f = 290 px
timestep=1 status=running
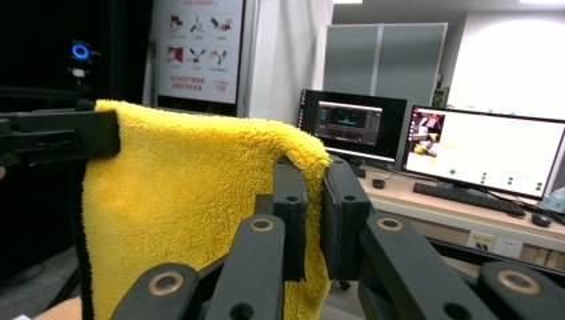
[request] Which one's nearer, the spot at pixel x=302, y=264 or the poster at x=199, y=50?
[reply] The spot at pixel x=302, y=264.
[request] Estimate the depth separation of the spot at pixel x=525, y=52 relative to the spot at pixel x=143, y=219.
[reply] Approximately 115.3 inches.
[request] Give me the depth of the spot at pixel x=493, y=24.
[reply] Approximately 123.3 inches.
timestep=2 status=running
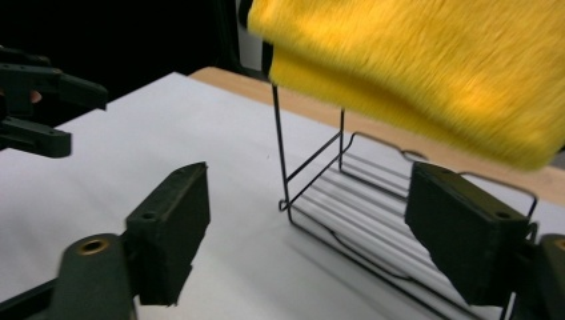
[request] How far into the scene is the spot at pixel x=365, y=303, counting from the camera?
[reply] Approximately 10.1 inches.
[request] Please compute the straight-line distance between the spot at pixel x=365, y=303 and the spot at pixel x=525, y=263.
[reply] Approximately 8.6 inches.
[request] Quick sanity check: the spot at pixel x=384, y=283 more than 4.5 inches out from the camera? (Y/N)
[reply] Y.
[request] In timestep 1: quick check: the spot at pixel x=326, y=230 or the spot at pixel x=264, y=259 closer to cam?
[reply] The spot at pixel x=264, y=259.
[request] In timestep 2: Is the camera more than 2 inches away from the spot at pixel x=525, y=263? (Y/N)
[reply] Y.
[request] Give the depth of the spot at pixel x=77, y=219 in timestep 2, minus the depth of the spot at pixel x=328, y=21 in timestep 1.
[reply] -67.4 inches.
